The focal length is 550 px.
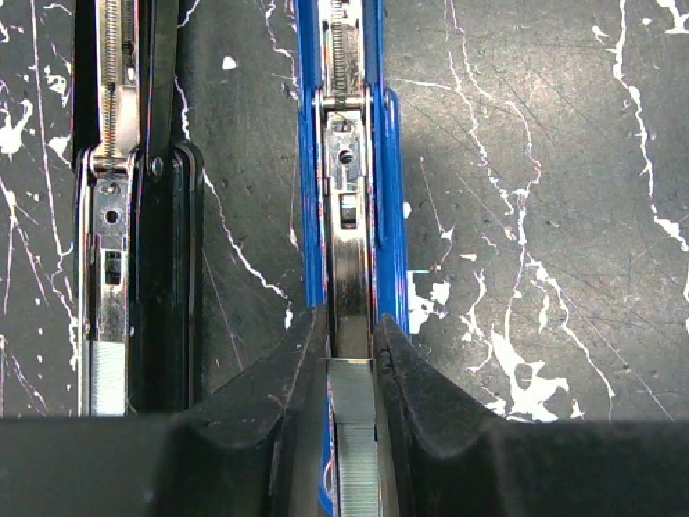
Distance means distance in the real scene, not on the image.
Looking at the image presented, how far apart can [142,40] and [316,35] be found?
0.051m

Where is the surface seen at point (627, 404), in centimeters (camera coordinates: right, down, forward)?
(9.8, 5.1, 18.6)

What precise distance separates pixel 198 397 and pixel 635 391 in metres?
0.155

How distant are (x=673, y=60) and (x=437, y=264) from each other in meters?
0.098

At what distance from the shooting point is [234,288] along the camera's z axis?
0.630 feet

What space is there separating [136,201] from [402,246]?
0.275ft

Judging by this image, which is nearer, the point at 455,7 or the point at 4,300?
the point at 455,7

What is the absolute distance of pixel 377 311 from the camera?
0.160 meters

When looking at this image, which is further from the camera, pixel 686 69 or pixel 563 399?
pixel 563 399

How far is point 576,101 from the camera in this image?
0.171 m

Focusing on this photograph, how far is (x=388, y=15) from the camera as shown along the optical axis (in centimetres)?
17.2

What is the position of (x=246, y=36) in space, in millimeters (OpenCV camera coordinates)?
(-32, -73, 177)

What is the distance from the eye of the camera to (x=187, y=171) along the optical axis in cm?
18.0

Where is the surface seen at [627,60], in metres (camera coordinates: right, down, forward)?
(0.089, -0.063, 0.168)

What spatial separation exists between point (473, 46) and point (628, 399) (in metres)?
0.131

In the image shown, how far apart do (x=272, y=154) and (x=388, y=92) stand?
0.149 ft

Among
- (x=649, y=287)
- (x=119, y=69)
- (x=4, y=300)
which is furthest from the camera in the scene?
(x=4, y=300)

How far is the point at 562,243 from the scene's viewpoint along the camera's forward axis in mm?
179

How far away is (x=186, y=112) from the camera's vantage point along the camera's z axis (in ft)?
0.601

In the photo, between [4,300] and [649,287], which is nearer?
[649,287]

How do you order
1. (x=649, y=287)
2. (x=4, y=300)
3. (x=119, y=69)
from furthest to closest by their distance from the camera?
(x=4, y=300) → (x=649, y=287) → (x=119, y=69)

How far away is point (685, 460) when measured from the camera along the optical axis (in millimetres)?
31

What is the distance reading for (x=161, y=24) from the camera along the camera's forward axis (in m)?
0.163
